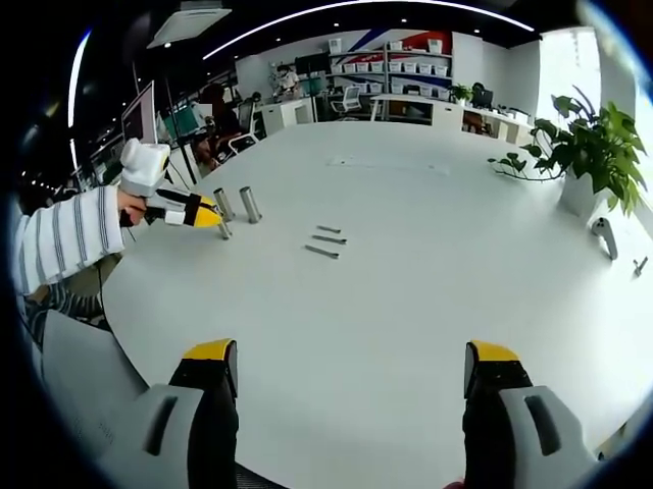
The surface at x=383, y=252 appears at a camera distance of two hundred seventy-nine millimetres.
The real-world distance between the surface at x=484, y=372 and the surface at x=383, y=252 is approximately two hundred three millimetres.
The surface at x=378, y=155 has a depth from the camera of five hundred forty millimetres.
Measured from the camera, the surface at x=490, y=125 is two thousand four hundred sixty-one millimetres away.
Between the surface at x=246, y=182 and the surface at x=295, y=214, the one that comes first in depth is the surface at x=295, y=214.
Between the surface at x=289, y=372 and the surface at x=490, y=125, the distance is four thousand three millimetres.
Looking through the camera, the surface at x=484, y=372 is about eighty-nine millimetres away.
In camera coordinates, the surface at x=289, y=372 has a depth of one hundred seventy-six millimetres.
